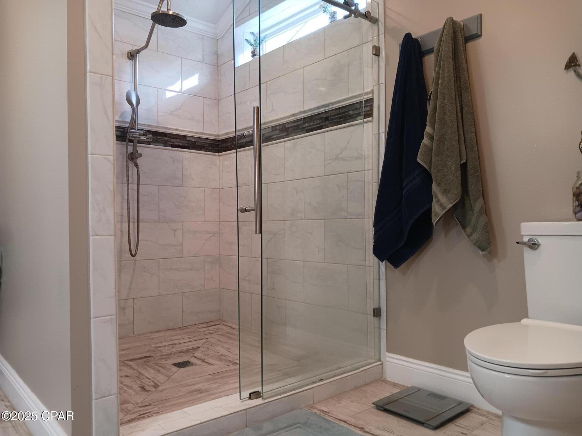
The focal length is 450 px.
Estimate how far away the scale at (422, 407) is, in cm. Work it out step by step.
Opposite edges: (373, 402), (471, 406)
Physical size ≈ 41.9 cm
Size in pixels = √((471 - 373)² + (406 - 402)²) = 98 px
Depth = focal length × physical size / size in pixels = 450 × 41.9 / 98 = 192.4 cm
